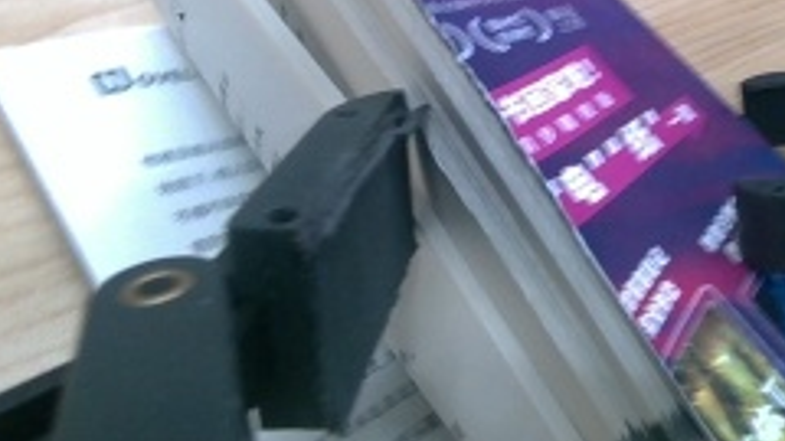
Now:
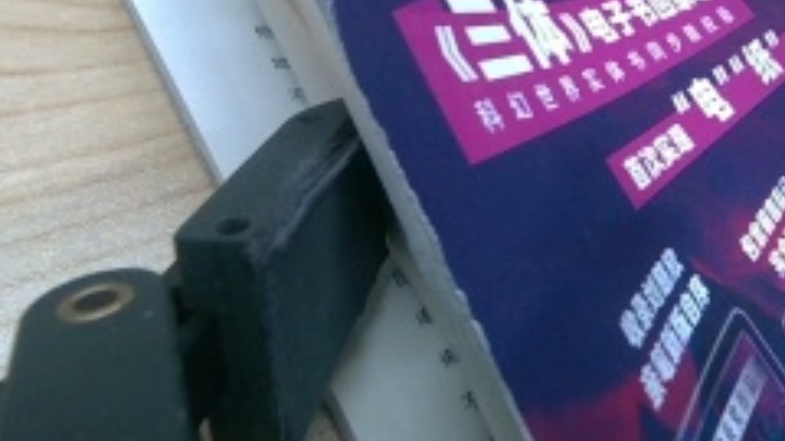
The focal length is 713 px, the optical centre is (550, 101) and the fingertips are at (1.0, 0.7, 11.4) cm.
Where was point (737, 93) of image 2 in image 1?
[613, 172]
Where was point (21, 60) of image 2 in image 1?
out of view
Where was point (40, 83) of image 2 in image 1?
out of view
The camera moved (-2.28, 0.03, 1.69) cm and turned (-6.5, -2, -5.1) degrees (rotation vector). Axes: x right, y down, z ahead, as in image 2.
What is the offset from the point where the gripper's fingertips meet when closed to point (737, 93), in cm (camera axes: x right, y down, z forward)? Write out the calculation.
In image 1: (613, 172)
Lens distortion: small
Without the rotation = (613, 172) rotated by (6.5, 2, 5.1) degrees = (635, 97)
Disparity in x = 635 - 737 = -102 px
Pixels from centre = 635 - 550 = 85 px
Depth = (focal length * move right - pixels from centre * move ahead) / disparity = (713 * (-2.28) - 85 * 1.69) / (-102) = (-1625.64 - 143.65) / (-102) = -1769.29 / (-102) = 17.3 cm
Right of the camera = (x - centre x) * depth / focal length = (737 - 550) * 17.3 / 713 = 4.5 cm
Down from the camera = (y - centre y) * depth / focal length = (93 - 101) * 17.3 / 713 = -0.2 cm
From the fingertips = (right, down, depth) - fingertips = (4.5, -0.2, 17.3) - (1.0, 0.7, 11.4) = (3.5, -0.9, 5.9) cm
Between the fingers? no
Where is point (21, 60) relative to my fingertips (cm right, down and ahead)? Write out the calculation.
In image 1: out of view, so can't triangulate
Estimated depth ≈ 10.4 cm
Right of the camera = (x - centre x) * depth / focal length = (21 - 550) * 10.4 / 713 = -7.7 cm
Down from the camera = (y - centre y) * depth / focal length = (60 - 101) * 10.4 / 713 = -0.6 cm
From the fingertips = (right, down, depth) - fingertips = (-7.7, -0.6, 10.4) - (1.0, 0.7, 11.4) = (-8.7, -1.3, -1.0) cm
Between the fingers? no
